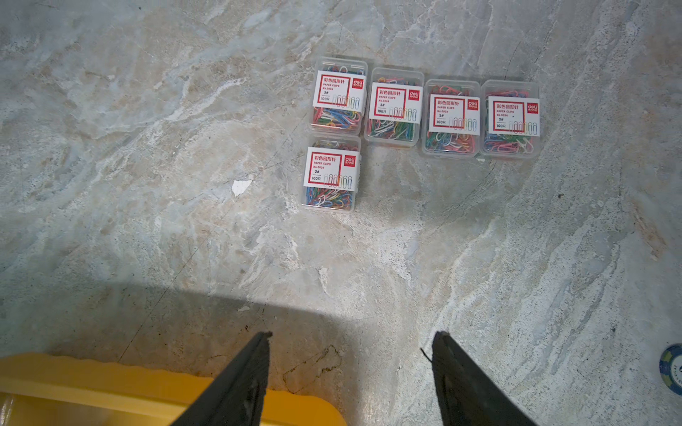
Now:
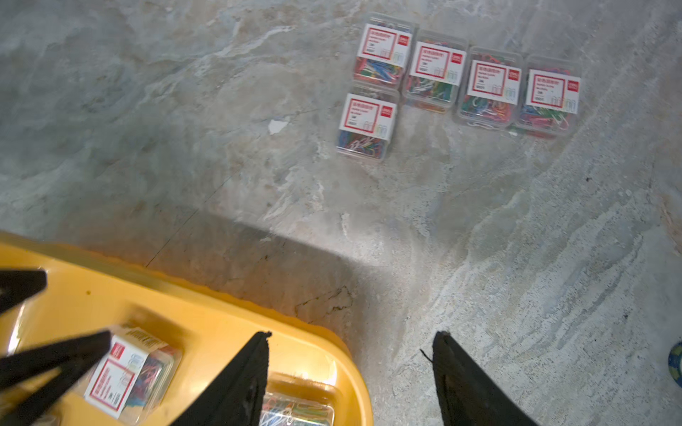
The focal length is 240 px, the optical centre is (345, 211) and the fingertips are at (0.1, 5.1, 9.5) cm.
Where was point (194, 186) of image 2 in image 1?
[161, 263]
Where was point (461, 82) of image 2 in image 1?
[421, 119]
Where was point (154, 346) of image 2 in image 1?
out of view
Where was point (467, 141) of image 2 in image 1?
[436, 174]
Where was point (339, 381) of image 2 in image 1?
out of view
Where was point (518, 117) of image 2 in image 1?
[482, 146]
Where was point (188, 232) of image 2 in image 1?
[161, 313]
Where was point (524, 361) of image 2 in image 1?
[521, 392]
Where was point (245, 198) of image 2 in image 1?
[217, 268]
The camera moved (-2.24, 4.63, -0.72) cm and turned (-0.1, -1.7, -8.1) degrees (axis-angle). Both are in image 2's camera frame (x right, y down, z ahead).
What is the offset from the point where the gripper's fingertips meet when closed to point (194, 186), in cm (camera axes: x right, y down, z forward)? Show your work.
In image 1: (161, 263)
Lens distortion: small, but non-square pixels can throw off triangulation
Depth by eye ≈ 24.9 cm
Right of the camera ≈ -15.8 cm
Down from the camera ≈ -2.4 cm
From the fingertips = (right, down, depth) - fingertips = (-15.8, -2.4, 24.9) - (0.1, 5.1, 9.5) = (-15.9, -7.5, 15.4) cm
Between the fingers? no
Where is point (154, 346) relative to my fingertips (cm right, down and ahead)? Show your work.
In image 1: out of view, so can't triangulate
Depth by eye ≈ 20.6 cm
Right of the camera ≈ -16.5 cm
Down from the camera ≈ 10.9 cm
From the fingertips = (right, down, depth) - fingertips = (-16.5, 10.9, 20.6) - (0.1, 5.1, 9.5) = (-16.6, 5.8, 11.1) cm
Between the fingers? no
